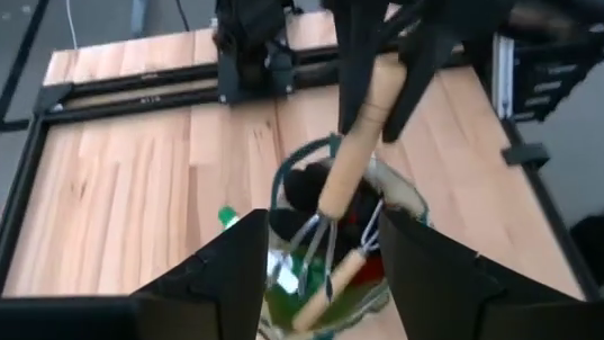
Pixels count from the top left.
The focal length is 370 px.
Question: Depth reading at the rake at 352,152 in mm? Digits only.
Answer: 190

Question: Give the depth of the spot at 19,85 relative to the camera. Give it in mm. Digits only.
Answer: 1859

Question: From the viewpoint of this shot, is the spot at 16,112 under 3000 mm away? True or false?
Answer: True

